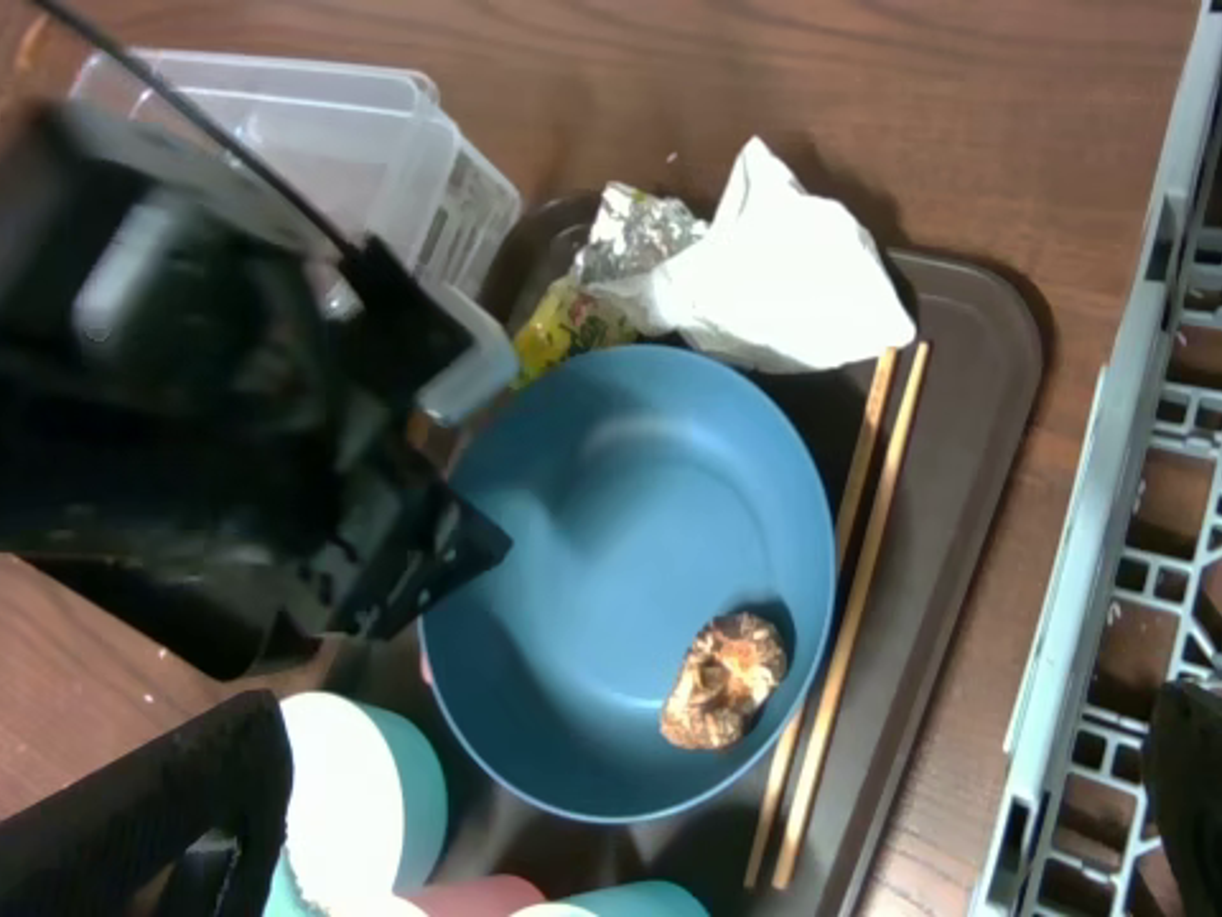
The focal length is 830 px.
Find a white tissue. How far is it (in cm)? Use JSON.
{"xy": [775, 294], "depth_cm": 38.1}
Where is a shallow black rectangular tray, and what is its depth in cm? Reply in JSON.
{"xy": [571, 857], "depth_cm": 38.2}
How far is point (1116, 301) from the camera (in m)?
0.352
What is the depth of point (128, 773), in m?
0.071
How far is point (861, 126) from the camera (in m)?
0.420
